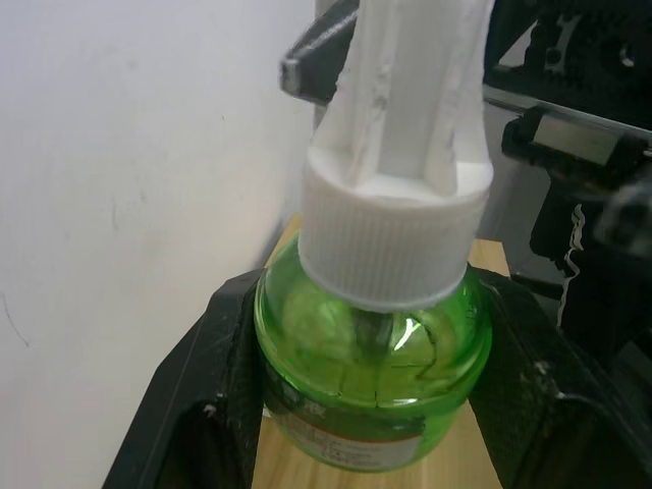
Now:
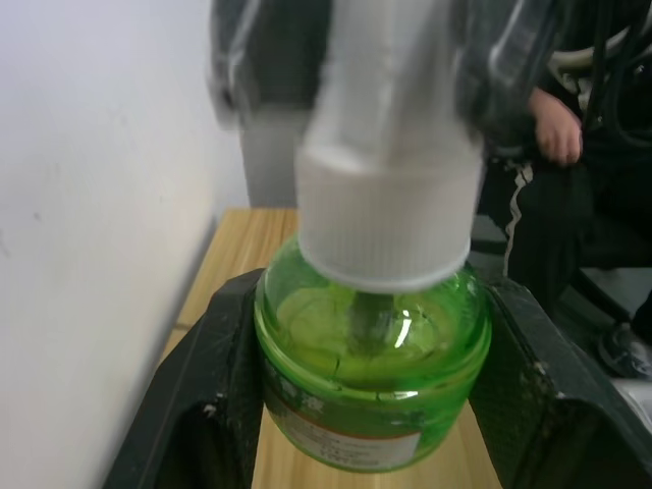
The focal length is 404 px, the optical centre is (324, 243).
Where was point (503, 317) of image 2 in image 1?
on the gripper
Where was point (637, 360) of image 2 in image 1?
out of view
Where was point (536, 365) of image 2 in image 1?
on the gripper
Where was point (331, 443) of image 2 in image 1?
on the gripper
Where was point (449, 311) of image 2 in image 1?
on the gripper
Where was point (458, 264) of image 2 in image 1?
on the gripper
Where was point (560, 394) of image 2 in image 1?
on the gripper
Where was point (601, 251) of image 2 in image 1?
out of view
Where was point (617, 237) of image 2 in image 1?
out of view
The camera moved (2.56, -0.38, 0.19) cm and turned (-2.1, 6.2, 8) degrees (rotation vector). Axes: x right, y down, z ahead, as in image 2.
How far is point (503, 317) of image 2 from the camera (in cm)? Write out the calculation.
In image 1: it moves with the camera, so can't triangulate
Depth by eye ≈ 6.8 cm
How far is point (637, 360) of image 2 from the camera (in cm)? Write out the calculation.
In image 1: out of view, so can't triangulate
Depth by eye ≈ 95.0 cm
